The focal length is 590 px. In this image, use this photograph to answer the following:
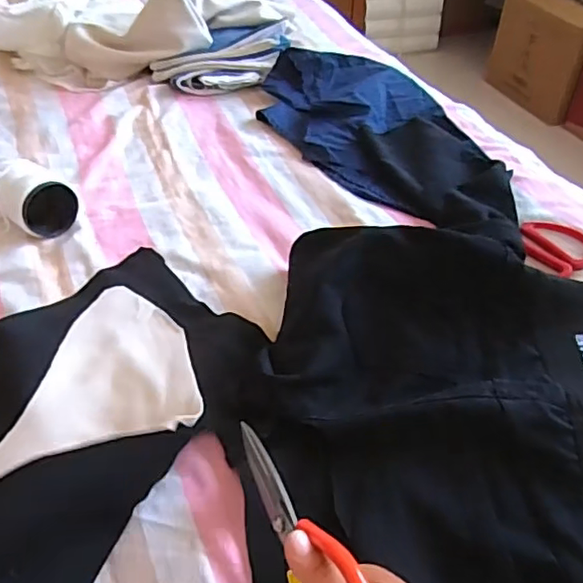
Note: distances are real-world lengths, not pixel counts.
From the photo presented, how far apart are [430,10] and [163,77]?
166.5cm

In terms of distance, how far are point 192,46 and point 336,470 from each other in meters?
0.72

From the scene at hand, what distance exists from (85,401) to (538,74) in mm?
1928

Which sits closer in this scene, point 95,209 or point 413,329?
point 413,329

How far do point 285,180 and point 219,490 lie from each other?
42.1 cm

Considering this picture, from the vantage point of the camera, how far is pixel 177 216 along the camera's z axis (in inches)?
27.02

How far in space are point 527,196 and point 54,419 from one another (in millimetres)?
556

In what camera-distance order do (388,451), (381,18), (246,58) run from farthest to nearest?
(381,18), (246,58), (388,451)

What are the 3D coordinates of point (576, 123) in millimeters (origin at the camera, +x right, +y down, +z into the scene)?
(912, -538, 1849)

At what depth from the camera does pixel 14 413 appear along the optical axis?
479 millimetres

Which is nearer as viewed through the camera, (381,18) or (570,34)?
(570,34)

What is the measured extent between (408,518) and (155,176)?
1.679 ft

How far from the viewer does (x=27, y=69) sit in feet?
3.10

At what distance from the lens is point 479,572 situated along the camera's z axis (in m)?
0.40

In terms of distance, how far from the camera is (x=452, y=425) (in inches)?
17.49

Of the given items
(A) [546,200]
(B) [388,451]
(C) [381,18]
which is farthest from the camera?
(C) [381,18]

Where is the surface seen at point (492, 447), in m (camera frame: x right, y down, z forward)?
(0.151, 0.117, 0.436)

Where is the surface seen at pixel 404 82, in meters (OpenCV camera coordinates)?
(0.167, -0.309, 0.864)

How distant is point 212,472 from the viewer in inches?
17.44

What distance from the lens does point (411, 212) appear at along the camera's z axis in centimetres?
68.0

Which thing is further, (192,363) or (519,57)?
(519,57)

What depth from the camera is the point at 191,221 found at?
67.9cm

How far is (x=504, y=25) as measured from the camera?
2.02m
